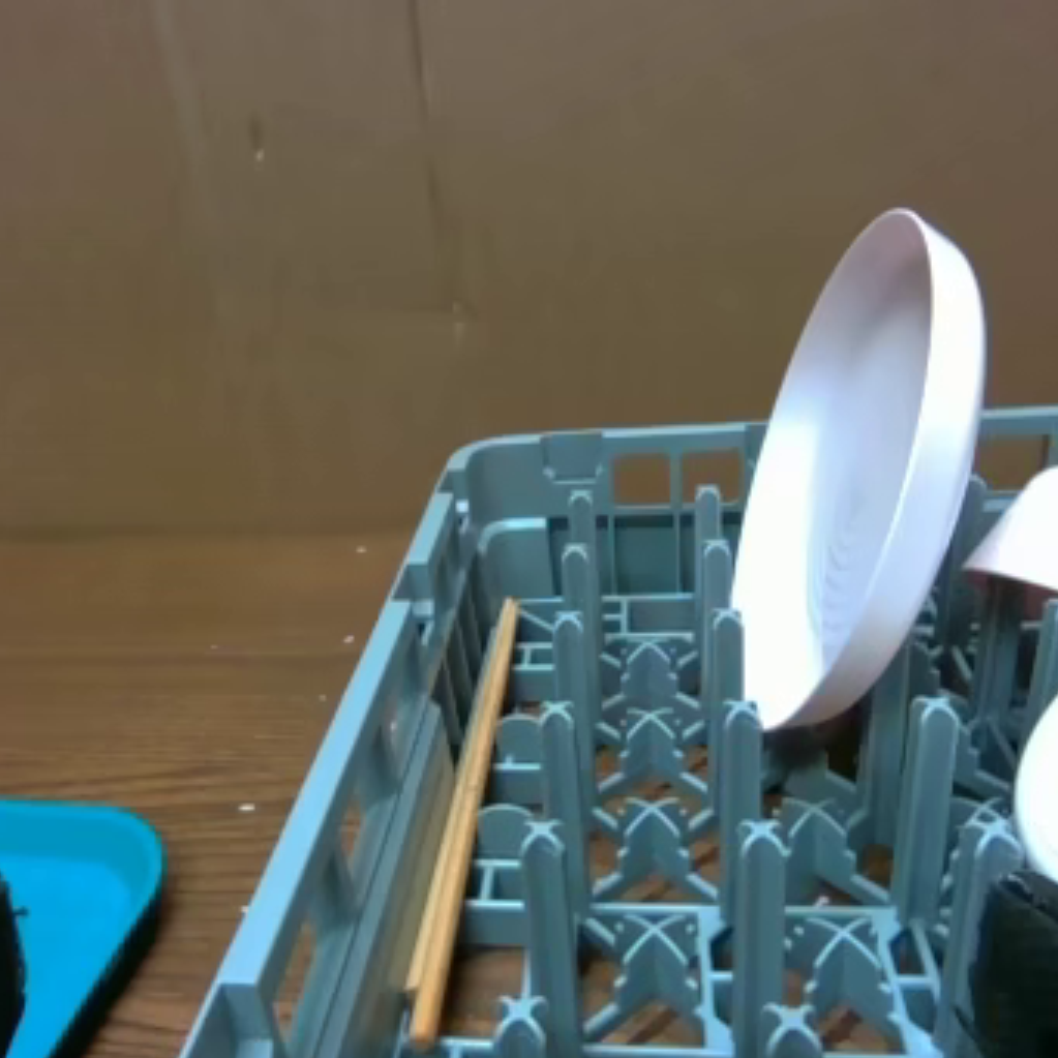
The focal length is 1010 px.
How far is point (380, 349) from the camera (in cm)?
61.3
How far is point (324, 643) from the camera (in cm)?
53.4
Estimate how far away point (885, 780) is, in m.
0.340
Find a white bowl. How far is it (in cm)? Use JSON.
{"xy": [870, 435], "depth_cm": 38.0}
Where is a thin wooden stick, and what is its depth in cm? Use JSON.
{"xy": [457, 842], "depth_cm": 34.0}
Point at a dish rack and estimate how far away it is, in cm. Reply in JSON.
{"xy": [767, 941], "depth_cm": 24.6}
